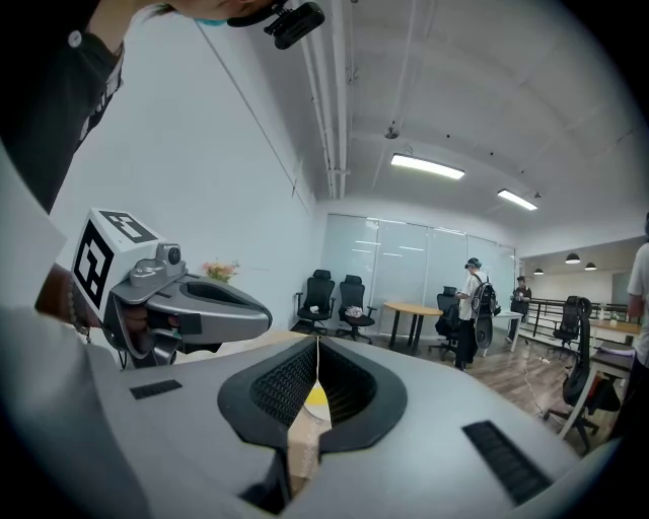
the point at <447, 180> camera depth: 2.71 metres
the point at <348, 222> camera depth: 2.94 metres
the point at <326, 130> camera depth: 1.40 metres
